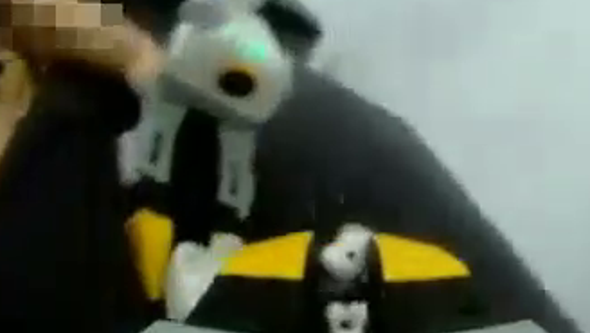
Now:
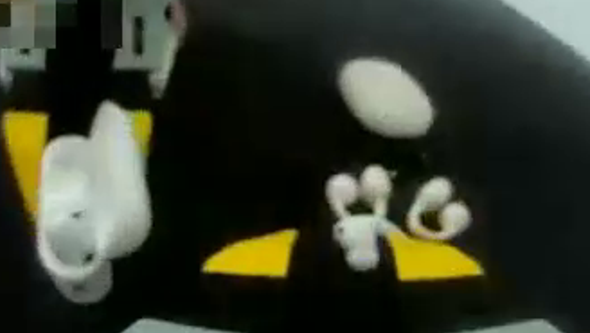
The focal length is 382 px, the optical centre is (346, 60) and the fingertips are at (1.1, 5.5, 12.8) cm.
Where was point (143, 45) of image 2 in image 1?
[237, 187]
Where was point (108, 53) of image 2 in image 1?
[215, 186]
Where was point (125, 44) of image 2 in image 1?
[224, 183]
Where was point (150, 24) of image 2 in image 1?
[243, 172]
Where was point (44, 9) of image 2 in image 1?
[169, 132]
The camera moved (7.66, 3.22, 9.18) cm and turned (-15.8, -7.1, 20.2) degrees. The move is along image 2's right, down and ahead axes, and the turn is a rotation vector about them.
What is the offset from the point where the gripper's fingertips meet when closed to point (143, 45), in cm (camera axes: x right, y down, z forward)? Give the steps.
In image 1: (237, 187)
Lens distortion: too large to triangulate
Depth by eye ~ 15.3 cm
Right of the camera ~ -9.0 cm
Down from the camera ~ -0.6 cm
From the fingertips = (right, down, depth) - fingertips = (-9.0, -0.6, 15.3) - (1.1, 5.5, 12.8) = (-10.1, -6.1, 2.5) cm
Between the fingers? no
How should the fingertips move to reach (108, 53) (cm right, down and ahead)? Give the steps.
In image 1: (215, 186)
Lens distortion: too large to triangulate
Depth by eye ~ 14.3 cm
Right of the camera ~ -10.3 cm
Down from the camera ~ -0.3 cm
From the fingertips = (right, down, depth) - fingertips = (-10.3, -0.3, 14.3) - (1.1, 5.5, 12.8) = (-11.4, -5.8, 1.5) cm
Between the fingers? no
